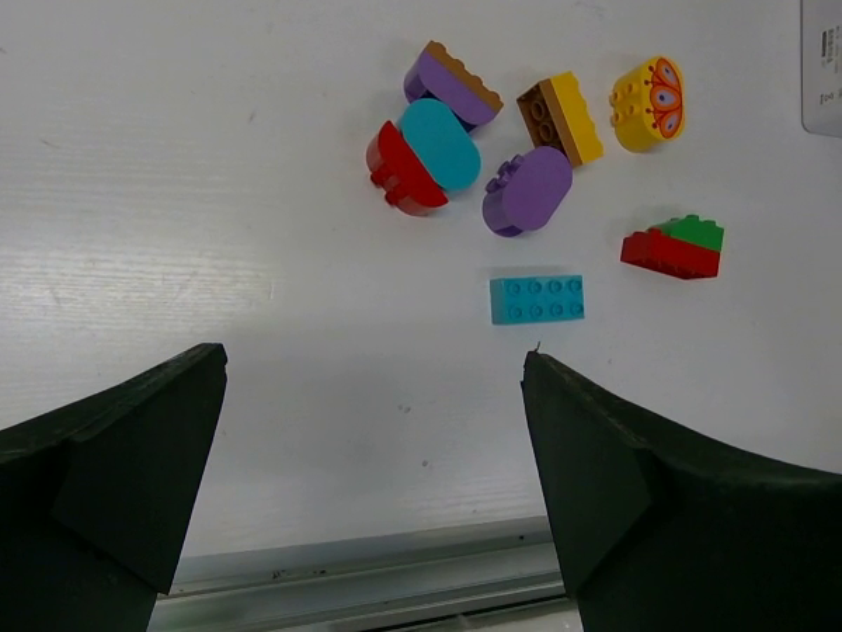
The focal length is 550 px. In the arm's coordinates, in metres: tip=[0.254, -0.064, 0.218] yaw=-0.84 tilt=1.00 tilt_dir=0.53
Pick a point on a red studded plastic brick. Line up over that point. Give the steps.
Red studded plastic brick: pixel (653, 252)
Where the gripper would land: (287, 353)
Gap right in the picture ≈ 0.253 m
Gap up in the picture ≈ 0.073 m
Picture right, in the arm's axes = (cos(yaw), sin(yaw)) = (cos(-0.84), sin(-0.84)) = (0.667, -0.745)
Picture up, in the arm's axes = (-sin(yaw), cos(yaw)) = (0.745, 0.667)
Move = gap right · picture right + gap up · picture up = 0.253 · (0.667, -0.745) + 0.073 · (0.745, 0.667) = (0.223, -0.140) m
Target = tip + move = (0.254, -0.064) + (0.223, -0.140) = (0.477, -0.204) m
Distance to move = √(0.223² + (-0.140)²) = 0.263 m
Already lined up (within 0.02 m)? 0.263 ≥ 0.02, so no
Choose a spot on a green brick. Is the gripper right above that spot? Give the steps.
Green brick: pixel (703, 232)
Where the gripper would land: (287, 353)
Gap right in the picture ≈ 0.298 m
Gap up in the picture ≈ 0.090 m
Picture right, in the arm's axes = (cos(yaw), sin(yaw)) = (cos(-0.84), sin(-0.84)) = (0.667, -0.745)
Picture up, in the arm's axes = (-sin(yaw), cos(yaw)) = (0.745, 0.667)
Move = gap right · picture right + gap up · picture up = 0.298 · (0.667, -0.745) + 0.090 · (0.745, 0.667) = (0.266, -0.162) m
Target = tip + move = (0.254, -0.064) + (0.266, -0.162) = (0.520, -0.226) m
Distance to move = √(0.266² + (-0.162)²) = 0.311 m
Lined up (within 0.02 m)? 0.311 ≥ 0.02, so no
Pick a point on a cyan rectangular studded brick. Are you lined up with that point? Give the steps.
Cyan rectangular studded brick: pixel (535, 298)
Where the gripper would land: (287, 353)
Gap right in the picture ≈ 0.164 m
Gap up in the picture ≈ 0.038 m
Picture right, in the arm's axes = (cos(yaw), sin(yaw)) = (cos(-0.84), sin(-0.84)) = (0.667, -0.745)
Picture up, in the arm's axes = (-sin(yaw), cos(yaw)) = (0.745, 0.667)
Move = gap right · picture right + gap up · picture up = 0.164 · (0.667, -0.745) + 0.038 · (0.745, 0.667) = (0.138, -0.097) m
Target = tip + move = (0.254, -0.064) + (0.138, -0.097) = (0.392, -0.161) m
Distance to move = √(0.138² + (-0.097)²) = 0.169 m
Lined up (within 0.02 m)? 0.169 ≥ 0.02, so no
